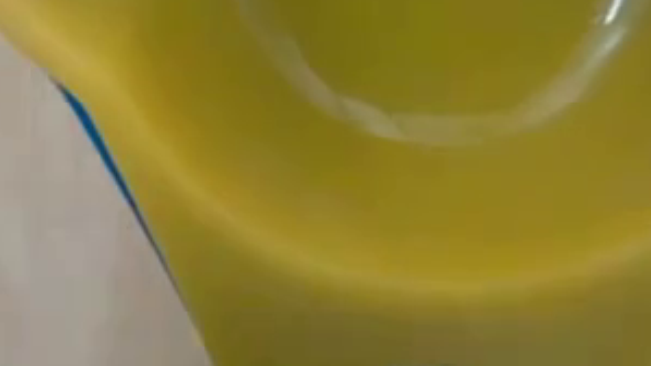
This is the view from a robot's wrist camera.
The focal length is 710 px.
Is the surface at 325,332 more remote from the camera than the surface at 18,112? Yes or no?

no

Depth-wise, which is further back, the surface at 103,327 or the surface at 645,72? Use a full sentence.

Of the surface at 103,327 and the surface at 645,72, the one with the larger depth is the surface at 103,327.

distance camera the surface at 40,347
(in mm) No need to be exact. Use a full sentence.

The distance between the lens and the surface at 40,347 is 219 millimeters.

